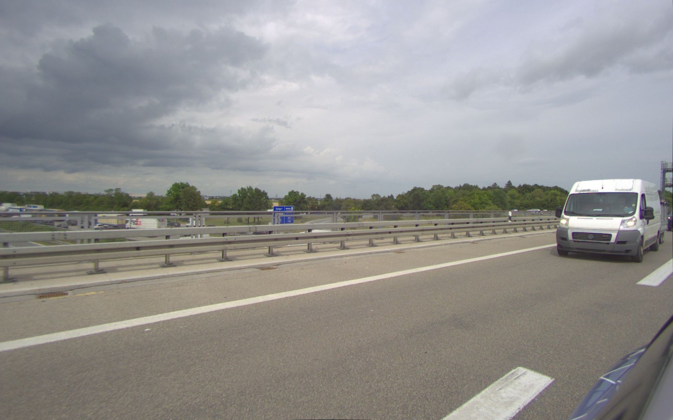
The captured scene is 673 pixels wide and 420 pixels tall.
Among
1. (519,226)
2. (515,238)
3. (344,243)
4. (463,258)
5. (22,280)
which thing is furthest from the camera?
(519,226)

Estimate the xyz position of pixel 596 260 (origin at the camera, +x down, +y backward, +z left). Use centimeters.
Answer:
(148, -971, -737)

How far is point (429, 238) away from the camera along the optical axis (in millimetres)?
14546

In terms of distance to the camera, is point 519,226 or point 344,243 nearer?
point 344,243

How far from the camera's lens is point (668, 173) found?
67.9 metres

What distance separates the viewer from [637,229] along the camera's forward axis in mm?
9562

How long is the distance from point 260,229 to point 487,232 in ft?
43.6

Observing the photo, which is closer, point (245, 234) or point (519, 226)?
point (245, 234)

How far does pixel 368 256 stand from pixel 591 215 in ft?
22.3

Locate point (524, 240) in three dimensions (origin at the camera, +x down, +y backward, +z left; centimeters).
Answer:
(148, -1531, -849)

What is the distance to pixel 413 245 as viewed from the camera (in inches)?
495

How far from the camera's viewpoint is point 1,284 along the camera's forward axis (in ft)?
19.3

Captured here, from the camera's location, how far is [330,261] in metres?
9.12

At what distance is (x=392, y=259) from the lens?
9595 mm

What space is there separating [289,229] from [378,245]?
365 centimetres

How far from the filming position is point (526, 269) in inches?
321

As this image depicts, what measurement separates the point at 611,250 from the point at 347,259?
737 centimetres

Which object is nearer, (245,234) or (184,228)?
(184,228)

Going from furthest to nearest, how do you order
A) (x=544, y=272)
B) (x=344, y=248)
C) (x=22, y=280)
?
(x=344, y=248), (x=544, y=272), (x=22, y=280)

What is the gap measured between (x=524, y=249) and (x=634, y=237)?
10.7ft

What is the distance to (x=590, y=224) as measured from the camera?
10200 millimetres

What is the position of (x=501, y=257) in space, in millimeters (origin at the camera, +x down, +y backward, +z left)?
(1453, -10160, -4952)

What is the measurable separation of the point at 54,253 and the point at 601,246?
13220 mm
